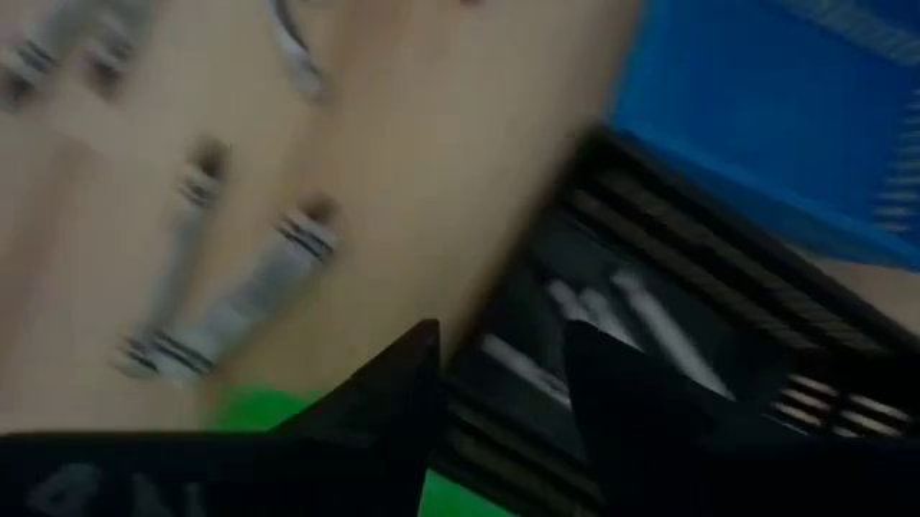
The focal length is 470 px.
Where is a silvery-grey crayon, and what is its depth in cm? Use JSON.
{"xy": [193, 346], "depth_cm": 17.5}
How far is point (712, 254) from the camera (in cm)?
16.5
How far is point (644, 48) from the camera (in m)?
0.142
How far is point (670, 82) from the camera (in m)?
0.199
